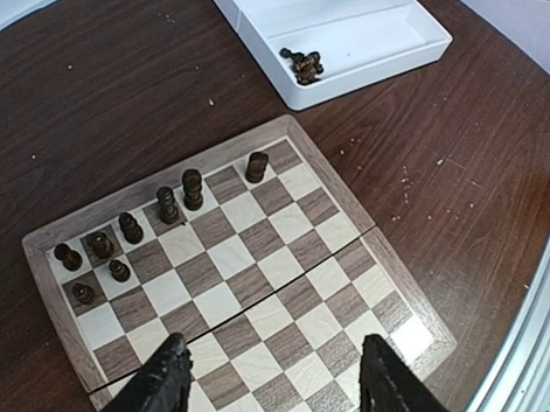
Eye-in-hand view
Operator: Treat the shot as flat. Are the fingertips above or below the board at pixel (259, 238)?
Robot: below
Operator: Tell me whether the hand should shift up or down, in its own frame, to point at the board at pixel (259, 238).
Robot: down
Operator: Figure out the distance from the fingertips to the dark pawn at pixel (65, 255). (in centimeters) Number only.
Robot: 23.5
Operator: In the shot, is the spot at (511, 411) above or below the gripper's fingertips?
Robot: below
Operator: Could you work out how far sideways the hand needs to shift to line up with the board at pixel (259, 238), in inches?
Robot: 0.6 to the left
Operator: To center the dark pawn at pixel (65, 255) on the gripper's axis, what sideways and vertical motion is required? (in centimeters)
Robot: 16.0 to the left, then 9.5 down
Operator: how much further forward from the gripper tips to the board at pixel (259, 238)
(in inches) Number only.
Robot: 8.1
